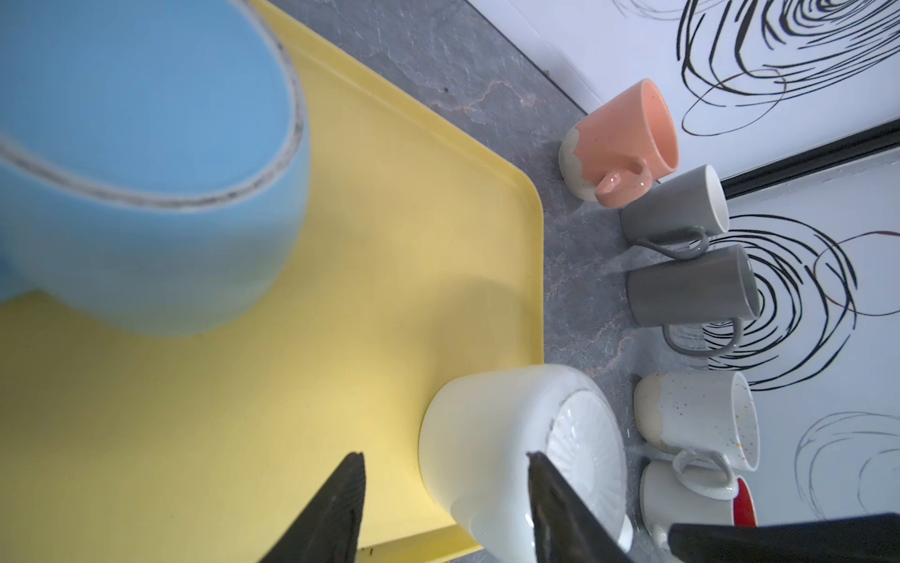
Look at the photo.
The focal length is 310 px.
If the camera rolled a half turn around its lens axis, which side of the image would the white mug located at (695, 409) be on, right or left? left
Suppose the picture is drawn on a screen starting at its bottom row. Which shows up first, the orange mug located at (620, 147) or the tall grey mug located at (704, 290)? the tall grey mug
